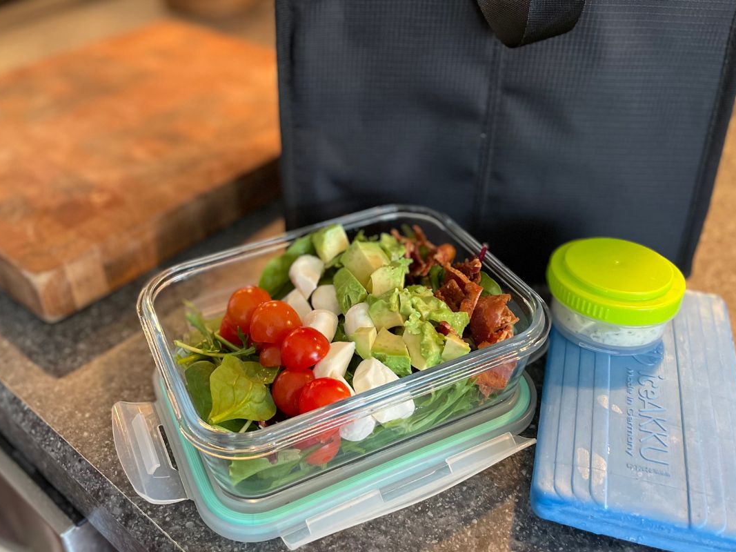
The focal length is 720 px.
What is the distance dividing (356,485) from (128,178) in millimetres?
498

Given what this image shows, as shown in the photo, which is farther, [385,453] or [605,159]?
[605,159]

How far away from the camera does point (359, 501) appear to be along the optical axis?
551 millimetres

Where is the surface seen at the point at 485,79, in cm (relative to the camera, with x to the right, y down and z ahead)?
(11, -18, 65)

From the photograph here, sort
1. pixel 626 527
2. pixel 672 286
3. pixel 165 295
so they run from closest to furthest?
pixel 626 527 < pixel 672 286 < pixel 165 295

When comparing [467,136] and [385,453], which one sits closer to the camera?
[385,453]

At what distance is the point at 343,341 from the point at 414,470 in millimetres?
117

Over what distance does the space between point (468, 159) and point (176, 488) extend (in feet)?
1.30

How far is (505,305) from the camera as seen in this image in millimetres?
584

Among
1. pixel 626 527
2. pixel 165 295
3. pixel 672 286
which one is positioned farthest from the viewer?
pixel 165 295

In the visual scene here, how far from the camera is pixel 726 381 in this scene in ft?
2.00

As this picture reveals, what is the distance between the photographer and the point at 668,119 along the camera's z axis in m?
0.66

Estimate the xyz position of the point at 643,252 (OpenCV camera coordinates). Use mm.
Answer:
(249, -22, 651)

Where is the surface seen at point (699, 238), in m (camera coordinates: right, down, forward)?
(0.34, -0.04, 0.74)

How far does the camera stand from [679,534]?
19.8 inches

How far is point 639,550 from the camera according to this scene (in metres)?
0.53

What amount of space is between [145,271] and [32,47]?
54.3 inches

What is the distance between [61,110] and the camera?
1005mm

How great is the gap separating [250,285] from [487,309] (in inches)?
10.5

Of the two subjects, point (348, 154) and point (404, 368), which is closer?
point (404, 368)

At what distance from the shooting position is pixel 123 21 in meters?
2.04

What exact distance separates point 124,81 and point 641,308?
2.72 ft

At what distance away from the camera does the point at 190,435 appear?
50cm
